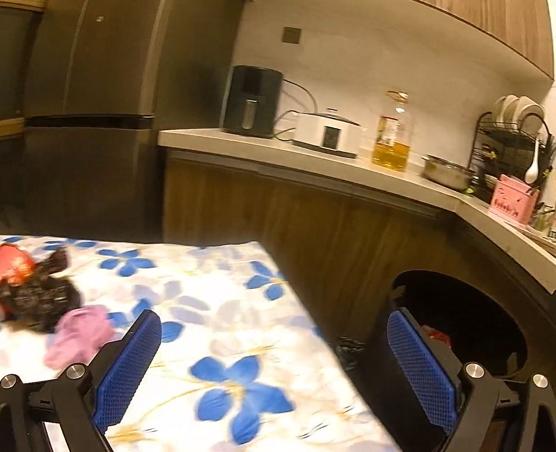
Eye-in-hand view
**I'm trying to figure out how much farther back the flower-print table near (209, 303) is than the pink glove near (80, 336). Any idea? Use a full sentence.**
Along the optical axis, the flower-print table near (209, 303) is offset behind the pink glove near (80, 336) by 6.4 inches.

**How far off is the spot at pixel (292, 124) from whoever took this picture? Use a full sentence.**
From the viewpoint of this photo, the spot at pixel (292, 124) is 46.9 inches away.

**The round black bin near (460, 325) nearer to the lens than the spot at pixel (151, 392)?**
no

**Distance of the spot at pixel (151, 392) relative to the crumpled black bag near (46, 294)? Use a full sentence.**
The real-world distance between the crumpled black bag near (46, 294) and the spot at pixel (151, 392) is approximately 6.0 inches.

